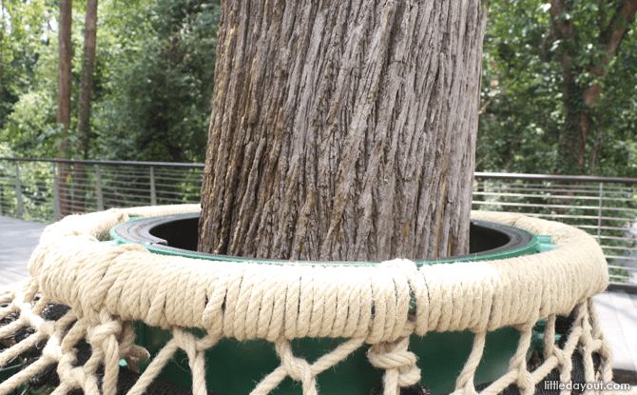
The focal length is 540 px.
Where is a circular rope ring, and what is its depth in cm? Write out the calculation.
Location: (286, 286)
Edges: (34, 276), (605, 286)
Apparent size = √((605 - 34)² + (286 - 276)²) = 571 px
Real size ≈ 110.1 cm
Depth = focal length · real size / apparent size = 540 · 110.1 / 571 = 104.1 cm
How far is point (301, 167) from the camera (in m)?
1.348
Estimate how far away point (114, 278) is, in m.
1.047
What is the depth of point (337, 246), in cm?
134.1
